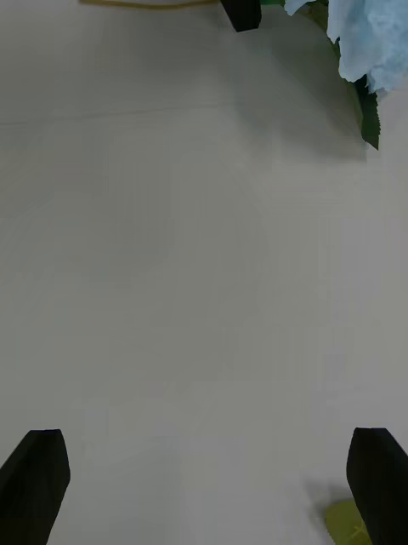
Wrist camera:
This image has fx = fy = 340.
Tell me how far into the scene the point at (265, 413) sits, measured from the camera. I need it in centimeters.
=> The point at (265, 413) sits about 25.7 centimeters away.
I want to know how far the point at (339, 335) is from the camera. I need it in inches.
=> Maybe 10.3 inches.
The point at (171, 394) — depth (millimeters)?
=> About 259 millimeters.
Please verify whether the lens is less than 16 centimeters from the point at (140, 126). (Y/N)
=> N.
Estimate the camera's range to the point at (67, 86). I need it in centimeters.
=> That's 28.4 centimeters.
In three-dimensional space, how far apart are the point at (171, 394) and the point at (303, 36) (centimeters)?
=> Around 32.1 centimeters.
